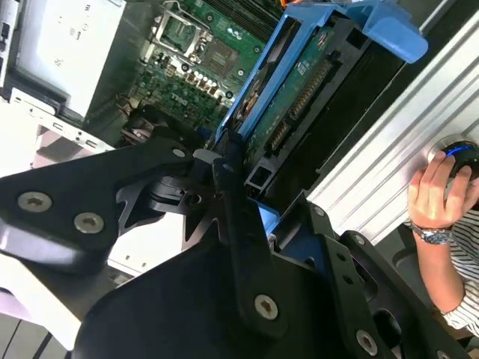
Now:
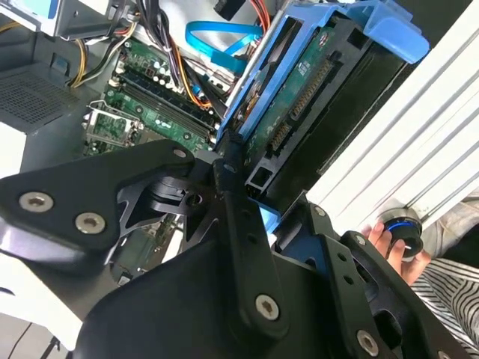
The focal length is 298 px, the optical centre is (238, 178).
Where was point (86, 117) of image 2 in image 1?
[157, 20]
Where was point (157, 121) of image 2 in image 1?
[229, 30]
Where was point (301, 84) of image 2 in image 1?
moved
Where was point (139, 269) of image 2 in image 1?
hidden
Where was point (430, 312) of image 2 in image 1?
on the gripper
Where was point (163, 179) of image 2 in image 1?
on the gripper
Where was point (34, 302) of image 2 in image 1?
on the gripper
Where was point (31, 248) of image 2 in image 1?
on the gripper
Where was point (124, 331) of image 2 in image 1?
on the gripper
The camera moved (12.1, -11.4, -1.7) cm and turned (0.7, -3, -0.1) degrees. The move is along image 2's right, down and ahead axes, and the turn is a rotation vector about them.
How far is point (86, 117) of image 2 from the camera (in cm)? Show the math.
In image 1: (157, 20)
Lens distortion: small
With the camera's turn undone = (157, 20) rotated by (-0.7, 3, 0.1) degrees = (174, 26)
Shift in y = 26 - 117 = -91 px
Pixels from centre = 26 - 178 = -152 px
Depth = (focal length · move down - pixels from centre · move ahead) / shift = (298 · (-11.4) - (-152) · (-1.7)) / (-91) = (-3397.2 - 258.4) / (-91) = -3655.6 / (-91) = 40.2 cm
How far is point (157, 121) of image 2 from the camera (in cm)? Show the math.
In image 1: (229, 30)
Lens distortion: small
With the camera's turn undone = (229, 30) rotated by (-0.7, 3, 0.1) degrees = (245, 35)
Shift in x = 245 - 157 = 88 px
Pixels from centre = 245 - 238 = 7 px
Depth = (focal length · move right - pixels from centre · move ahead) / shift = (298 · 12.1 - 7 · (-1.7)) / 88 = (3605.8 - (-11.9)) / 88 = 3617.7 / 88 = 41.1 cm
